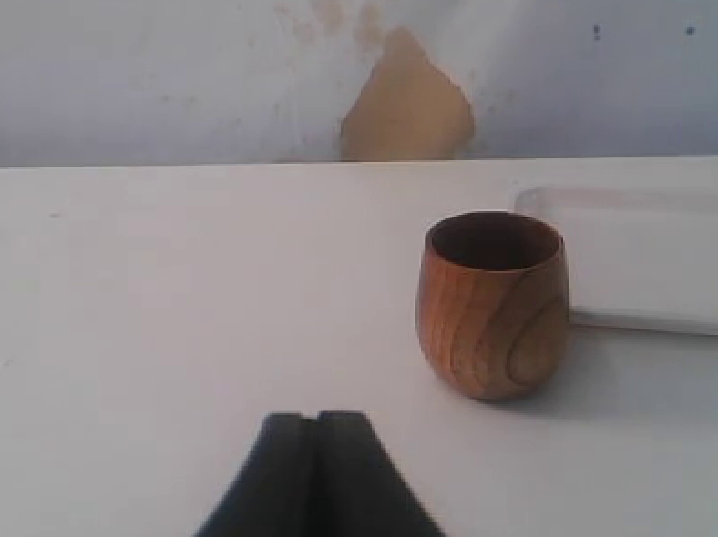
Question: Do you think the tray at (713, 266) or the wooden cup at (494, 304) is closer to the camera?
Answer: The wooden cup.

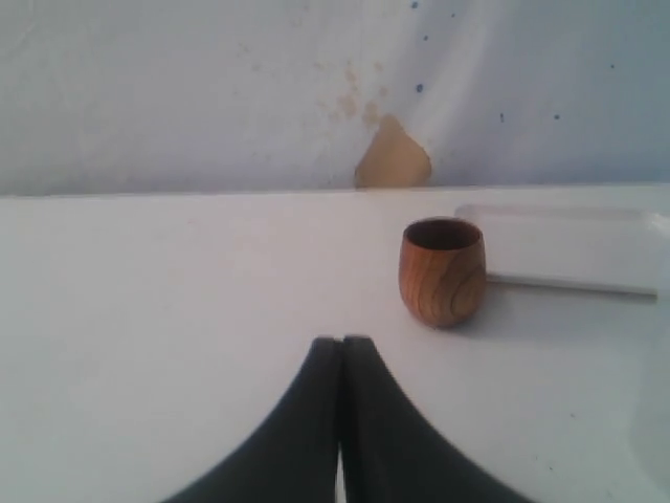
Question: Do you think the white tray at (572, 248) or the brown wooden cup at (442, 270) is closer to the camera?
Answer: The brown wooden cup.

